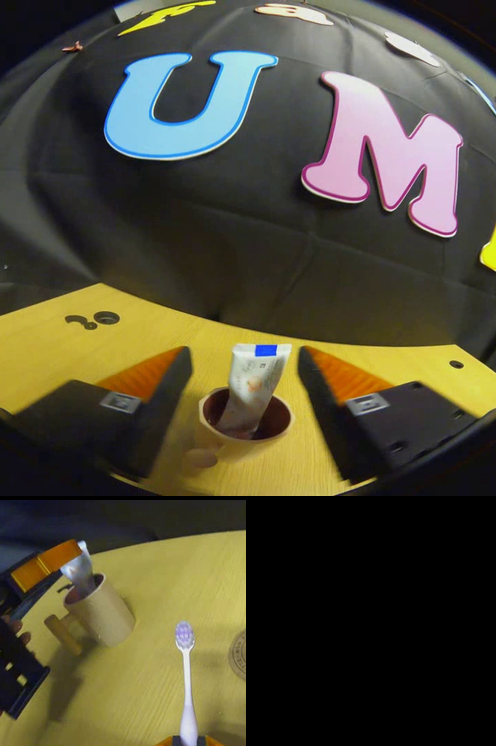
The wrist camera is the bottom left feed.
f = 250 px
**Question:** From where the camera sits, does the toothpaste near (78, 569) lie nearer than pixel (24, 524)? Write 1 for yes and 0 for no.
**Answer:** 1

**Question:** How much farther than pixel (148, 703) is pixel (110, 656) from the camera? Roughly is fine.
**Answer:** 101 millimetres.

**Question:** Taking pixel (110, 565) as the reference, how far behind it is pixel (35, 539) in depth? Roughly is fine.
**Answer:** 130 millimetres.

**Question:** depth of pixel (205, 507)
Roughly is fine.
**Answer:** 440 millimetres.

